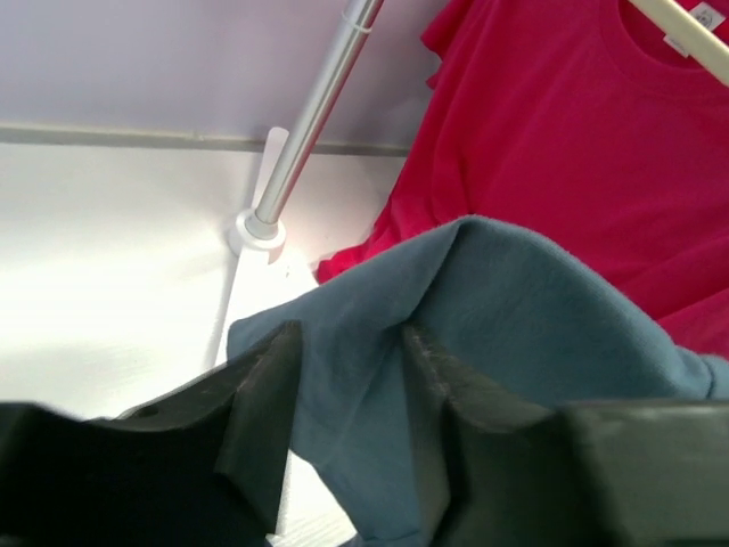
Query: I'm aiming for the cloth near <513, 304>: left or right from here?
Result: It's right for the cloth near <513, 304>.
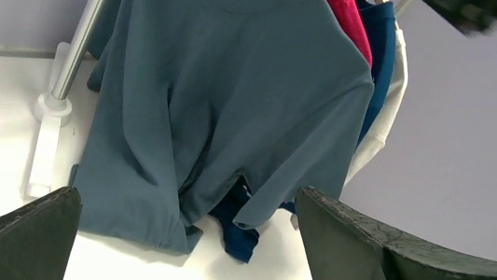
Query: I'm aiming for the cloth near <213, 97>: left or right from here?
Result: It's right for the cloth near <213, 97>.
